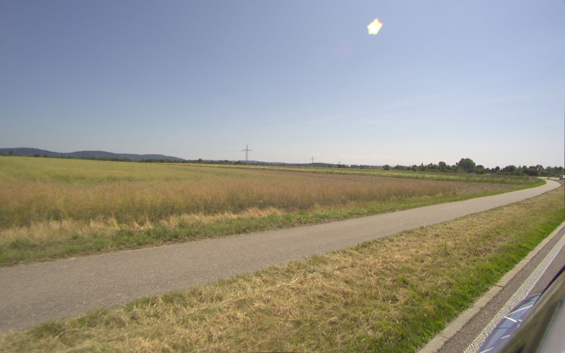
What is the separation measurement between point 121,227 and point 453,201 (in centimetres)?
1945

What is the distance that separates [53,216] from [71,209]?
49 centimetres

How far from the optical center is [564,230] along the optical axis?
8151 millimetres

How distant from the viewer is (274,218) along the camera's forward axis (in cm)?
999

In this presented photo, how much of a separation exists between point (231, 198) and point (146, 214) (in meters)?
3.36

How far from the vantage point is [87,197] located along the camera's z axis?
7.70 meters

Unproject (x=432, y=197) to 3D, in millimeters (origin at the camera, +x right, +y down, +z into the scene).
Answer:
(10574, 1615, 20129)

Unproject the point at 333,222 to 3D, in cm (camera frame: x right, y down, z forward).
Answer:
(200, 173, 1067)

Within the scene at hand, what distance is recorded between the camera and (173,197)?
912cm

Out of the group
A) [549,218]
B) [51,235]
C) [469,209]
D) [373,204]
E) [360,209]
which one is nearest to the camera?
[51,235]

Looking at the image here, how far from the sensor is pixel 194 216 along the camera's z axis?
9.22 m

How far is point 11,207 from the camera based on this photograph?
6.91 m

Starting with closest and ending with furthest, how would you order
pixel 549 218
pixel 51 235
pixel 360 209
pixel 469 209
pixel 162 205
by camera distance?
1. pixel 51 235
2. pixel 162 205
3. pixel 549 218
4. pixel 360 209
5. pixel 469 209

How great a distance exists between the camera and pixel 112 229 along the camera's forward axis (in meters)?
7.67

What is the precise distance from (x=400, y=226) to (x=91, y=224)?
941cm

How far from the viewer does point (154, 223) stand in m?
8.62

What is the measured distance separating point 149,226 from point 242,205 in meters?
4.63

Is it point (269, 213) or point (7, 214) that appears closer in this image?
point (7, 214)

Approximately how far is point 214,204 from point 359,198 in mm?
8619

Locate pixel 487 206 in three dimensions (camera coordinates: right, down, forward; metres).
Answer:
(12.00, 1.84, 16.81)

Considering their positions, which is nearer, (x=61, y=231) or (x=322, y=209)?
(x=61, y=231)

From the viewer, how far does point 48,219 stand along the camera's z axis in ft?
24.3

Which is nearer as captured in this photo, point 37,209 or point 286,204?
point 37,209
